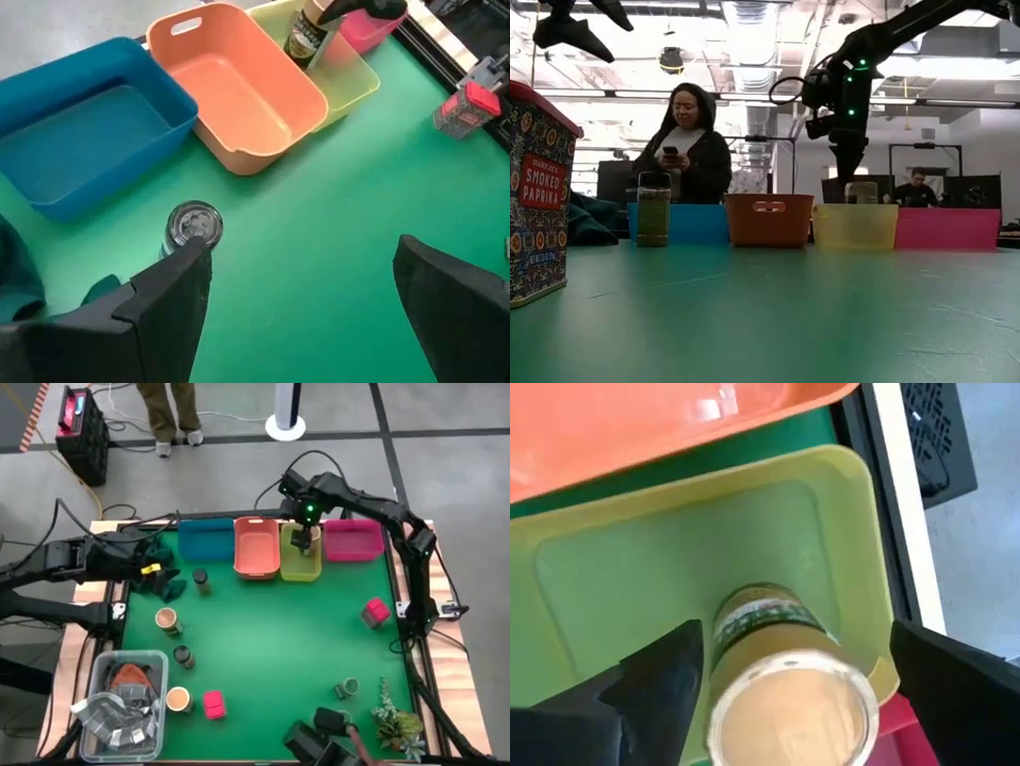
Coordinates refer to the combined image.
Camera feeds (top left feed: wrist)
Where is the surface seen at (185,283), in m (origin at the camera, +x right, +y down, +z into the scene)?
(-0.016, 0.022, 0.081)

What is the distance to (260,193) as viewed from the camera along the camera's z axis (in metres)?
0.436

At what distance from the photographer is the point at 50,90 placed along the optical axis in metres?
0.366

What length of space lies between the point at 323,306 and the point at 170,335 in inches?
13.84

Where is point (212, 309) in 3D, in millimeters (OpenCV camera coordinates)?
(-43, 122, 358)

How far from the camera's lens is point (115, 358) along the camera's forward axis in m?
0.053

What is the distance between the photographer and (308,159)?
0.482 metres

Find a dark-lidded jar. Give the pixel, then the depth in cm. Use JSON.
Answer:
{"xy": [192, 225], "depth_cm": 27.9}

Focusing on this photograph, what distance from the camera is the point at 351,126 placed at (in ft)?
1.765

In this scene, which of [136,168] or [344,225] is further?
[344,225]

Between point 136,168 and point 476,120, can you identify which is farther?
point 476,120

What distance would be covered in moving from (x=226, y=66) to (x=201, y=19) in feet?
0.245

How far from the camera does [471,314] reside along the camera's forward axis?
0.068 m

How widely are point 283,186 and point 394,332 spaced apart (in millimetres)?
227

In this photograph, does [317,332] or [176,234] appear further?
[317,332]

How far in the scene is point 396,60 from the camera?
65.7cm

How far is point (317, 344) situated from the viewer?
37.5cm

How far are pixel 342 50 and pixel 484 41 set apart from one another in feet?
7.773
